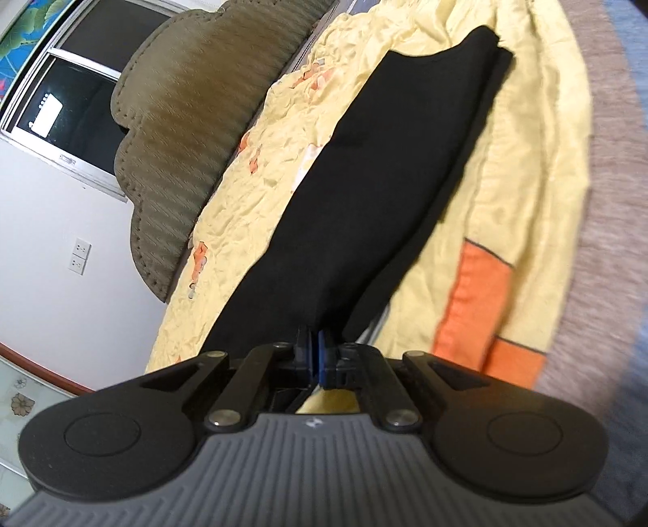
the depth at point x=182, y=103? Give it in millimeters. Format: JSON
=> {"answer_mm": 1227}
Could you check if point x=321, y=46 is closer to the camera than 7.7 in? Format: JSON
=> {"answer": false}
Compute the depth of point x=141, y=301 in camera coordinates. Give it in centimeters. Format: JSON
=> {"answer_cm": 131.4}
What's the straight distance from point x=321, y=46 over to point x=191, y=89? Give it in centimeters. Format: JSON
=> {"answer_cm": 111.2}
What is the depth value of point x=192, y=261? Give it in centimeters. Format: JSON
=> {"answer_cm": 59.0}
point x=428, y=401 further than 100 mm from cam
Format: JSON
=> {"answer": false}
